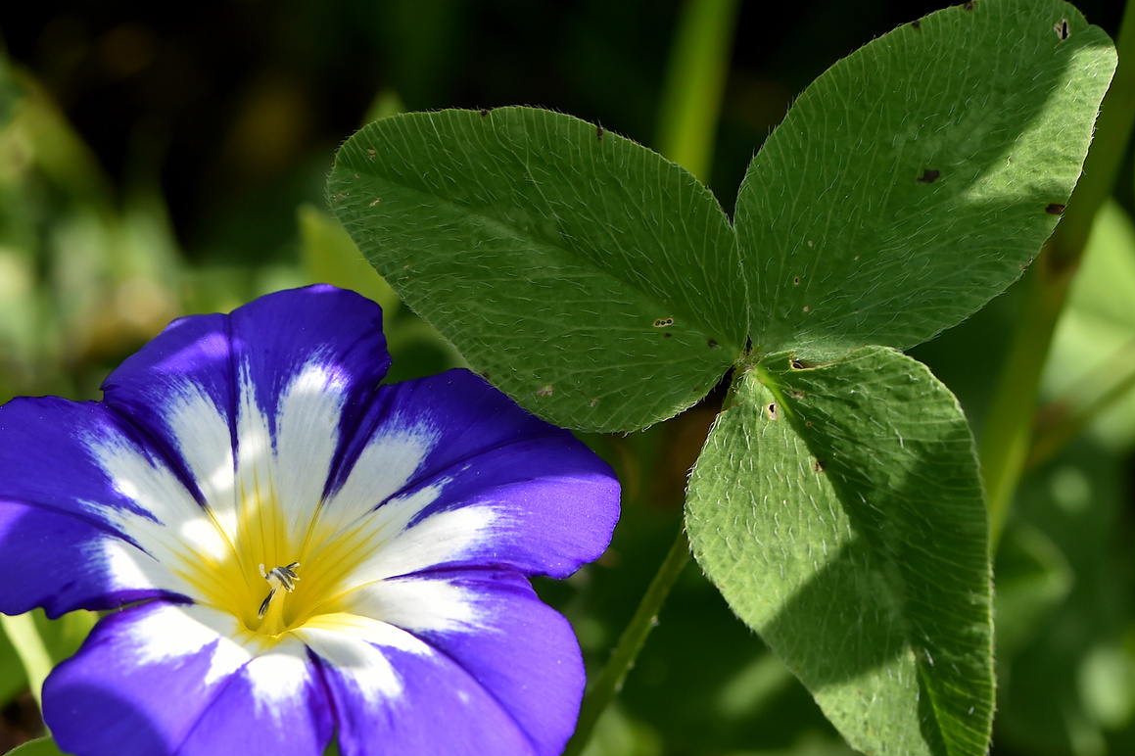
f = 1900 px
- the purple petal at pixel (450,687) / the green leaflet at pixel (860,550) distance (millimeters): 24
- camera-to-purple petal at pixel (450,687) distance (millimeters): 102
